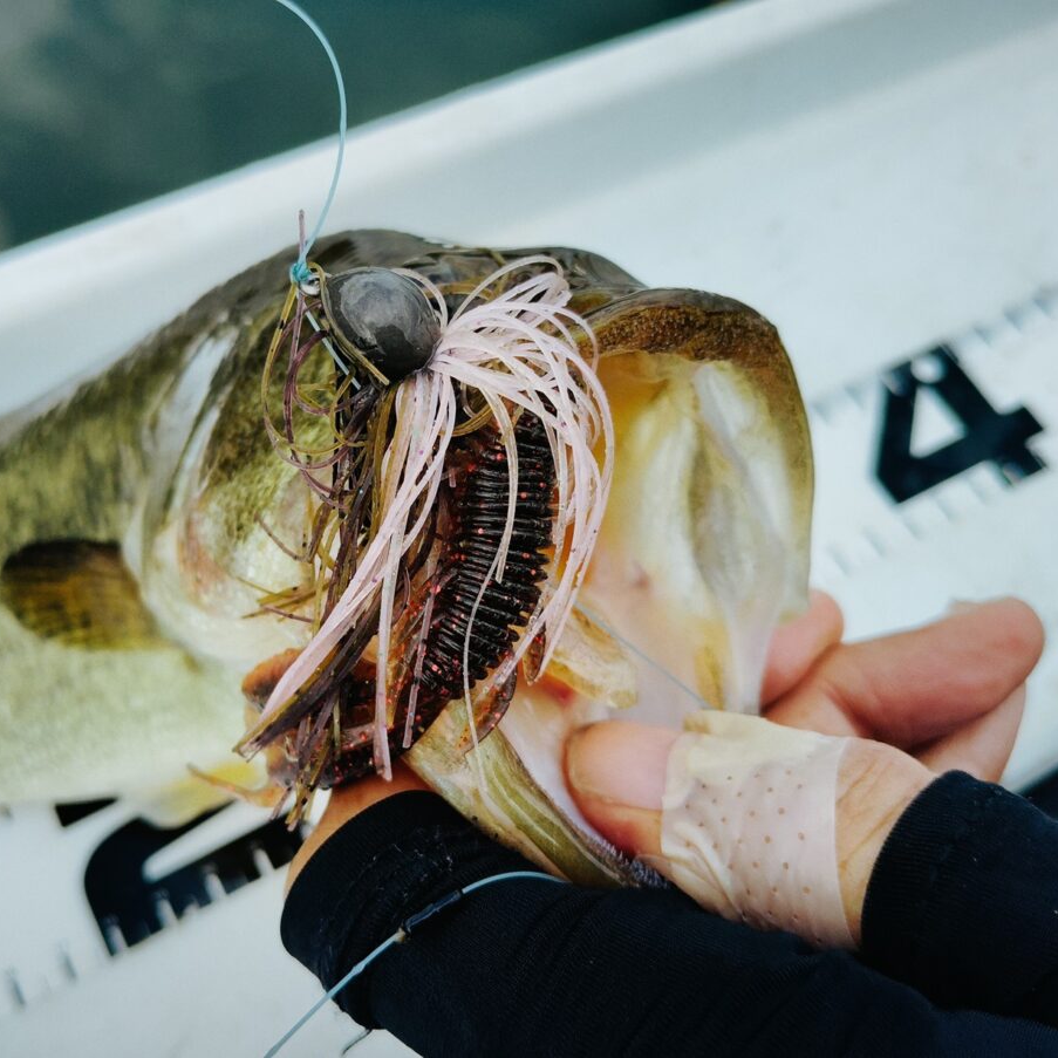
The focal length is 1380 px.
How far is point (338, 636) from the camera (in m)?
0.222
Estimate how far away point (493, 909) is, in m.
0.230
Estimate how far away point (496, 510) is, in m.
0.218
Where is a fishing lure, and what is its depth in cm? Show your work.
Position in the image: (427, 505)
Endpoints: (359, 776), (503, 265)
Apparent size = sqrt((503 - 359)^2 + (776 - 265)^2) = 531 px
Actual size: about 8.5 cm
Distance = focal length * actual size / apparent size = 1380 * 8.5 / 531 = 22.1 cm
